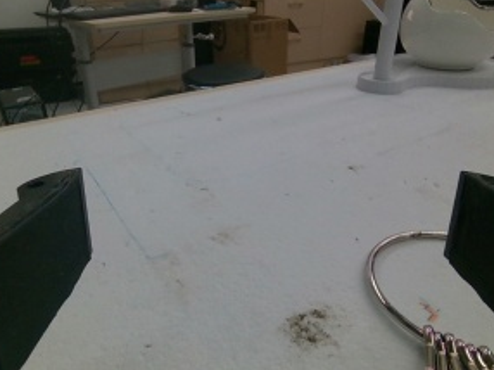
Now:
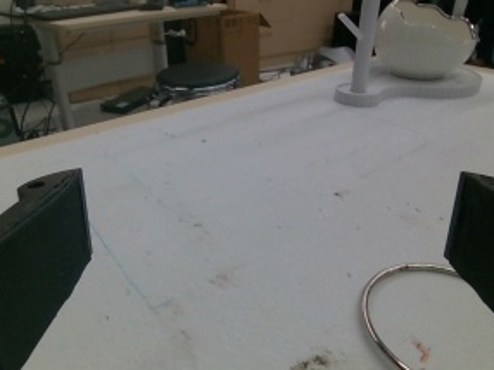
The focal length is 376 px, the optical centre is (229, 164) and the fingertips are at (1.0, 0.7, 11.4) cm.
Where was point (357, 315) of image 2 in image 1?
[361, 275]
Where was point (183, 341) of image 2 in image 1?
[177, 288]
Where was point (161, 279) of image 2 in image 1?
[161, 233]
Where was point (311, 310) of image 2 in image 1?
[313, 268]
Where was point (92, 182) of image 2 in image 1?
[105, 151]
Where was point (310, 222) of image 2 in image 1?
[320, 191]
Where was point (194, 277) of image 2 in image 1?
[195, 234]
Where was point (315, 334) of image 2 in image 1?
[315, 290]
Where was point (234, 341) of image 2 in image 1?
[229, 291]
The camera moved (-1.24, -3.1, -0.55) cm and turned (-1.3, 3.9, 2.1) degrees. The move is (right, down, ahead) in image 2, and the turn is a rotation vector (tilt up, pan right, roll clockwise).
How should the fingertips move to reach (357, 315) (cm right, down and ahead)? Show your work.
Match in image 1: (361, 275)
Lens distortion: small
Without the rotation = (361, 275) rotated by (1.3, -3.9, -2.1) degrees = (336, 259)
Disparity in y = 259 - 315 = -56 px
Pixels from centre = 259 - 164 = 95 px
Depth = (focal length * move down - pixels from centre * move ahead) / disparity = (376 * (-3.1) - 95 * (-0.55)) / (-56) = (-1165.6 - (-52.25)) / (-56) = -1113.35 / (-56) = 19.9 cm
Right of the camera = (x - centre x) * depth / focal length = (357 - 229) * 19.9 / 376 = 6.8 cm
Down from the camera = (y - centre y) * depth / focal length = (315 - 164) * 19.9 / 376 = 8.0 cm
Offset = (right, down, depth) - fingertips = (6.8, 8.0, 19.9) - (1.0, 0.7, 11.4) = (5.8, 7.3, 8.5) cm
Would the fingertips close on that exact spot? no
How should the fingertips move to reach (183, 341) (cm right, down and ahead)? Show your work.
Match in image 1: (177, 288)
Lens distortion: small
Without the rotation = (177, 288) rotated by (1.3, -3.9, -2.1) degrees = (156, 282)
Disparity in y = 282 - 341 = -59 px
Pixels from centre = 282 - 164 = 118 px
Depth = (focal length * move down - pixels from centre * move ahead) / disparity = (376 * (-3.1) - 118 * (-0.55)) / (-59) = (-1165.6 - (-64.9)) / (-59) = -1100.7 / (-59) = 18.7 cm
Right of the camera = (x - centre x) * depth / focal length = (183 - 229) * 18.7 / 376 = -2.3 cm
Down from the camera = (y - centre y) * depth / focal length = (341 - 164) * 18.7 / 376 = 8.8 cm
Offset = (right, down, depth) - fingertips = (-2.3, 8.8, 18.7) - (1.0, 0.7, 11.4) = (-3.3, 8.1, 7.3) cm
Would the fingertips close on that exact spot? no
